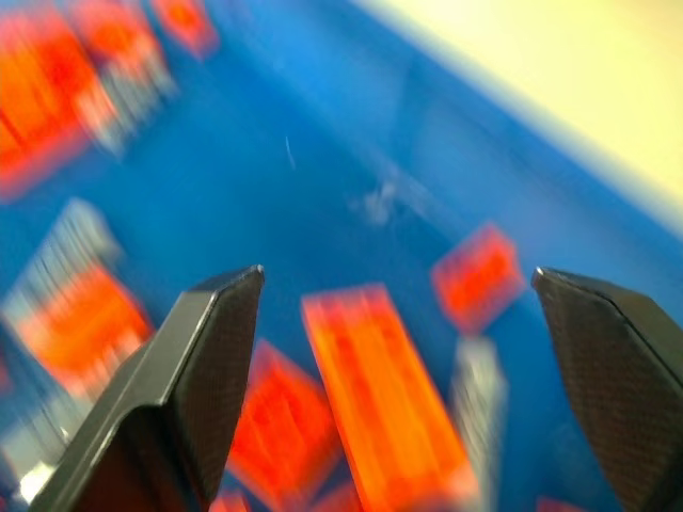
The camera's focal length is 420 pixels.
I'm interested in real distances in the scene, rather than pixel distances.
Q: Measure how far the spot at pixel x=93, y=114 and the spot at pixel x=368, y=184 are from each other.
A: 130 millimeters.
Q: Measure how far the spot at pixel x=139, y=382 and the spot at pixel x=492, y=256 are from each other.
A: 136 millimeters.
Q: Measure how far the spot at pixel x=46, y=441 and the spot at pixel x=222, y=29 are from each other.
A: 199 millimeters.
